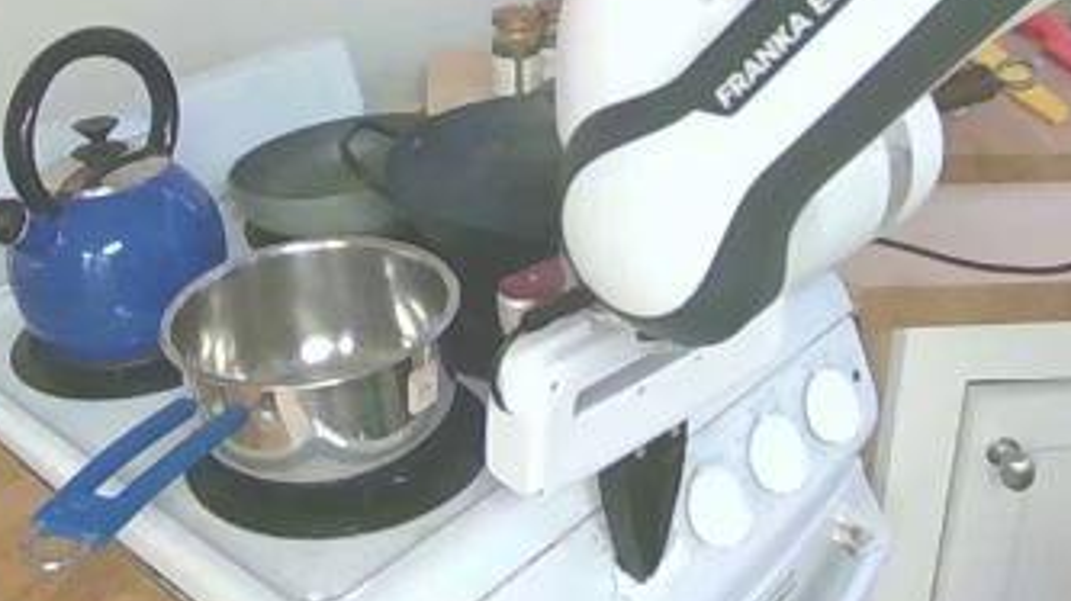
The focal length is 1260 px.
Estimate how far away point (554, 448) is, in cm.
60.6
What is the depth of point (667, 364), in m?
0.645
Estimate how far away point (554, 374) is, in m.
0.593
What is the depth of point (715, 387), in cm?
67.5
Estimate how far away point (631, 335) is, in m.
0.621
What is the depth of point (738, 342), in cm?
67.9
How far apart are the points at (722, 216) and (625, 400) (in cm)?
21.0
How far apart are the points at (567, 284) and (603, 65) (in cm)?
12.0
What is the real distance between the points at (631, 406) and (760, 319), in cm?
10.3
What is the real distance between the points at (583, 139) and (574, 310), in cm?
14.4
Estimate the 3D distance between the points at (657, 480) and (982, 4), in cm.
37.3
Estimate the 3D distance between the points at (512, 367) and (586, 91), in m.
0.135
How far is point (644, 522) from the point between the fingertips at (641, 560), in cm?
3.9
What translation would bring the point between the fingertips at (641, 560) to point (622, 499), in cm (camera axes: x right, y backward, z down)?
-1.7, 2.9, -4.2
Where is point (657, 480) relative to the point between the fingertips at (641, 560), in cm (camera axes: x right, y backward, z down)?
0.3, 2.6, -5.2
